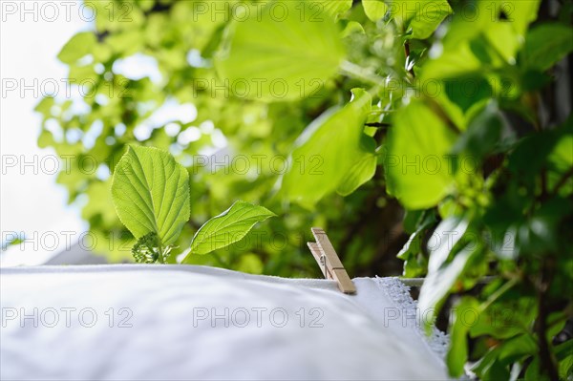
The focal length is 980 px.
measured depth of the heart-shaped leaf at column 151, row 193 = 85.9 centimeters.
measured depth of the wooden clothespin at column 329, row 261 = 92.8 centimeters.
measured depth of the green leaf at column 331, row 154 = 61.3 centimeters.
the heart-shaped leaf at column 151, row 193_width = 6.8 centimeters.
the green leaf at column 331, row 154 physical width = 5.0 centimeters.
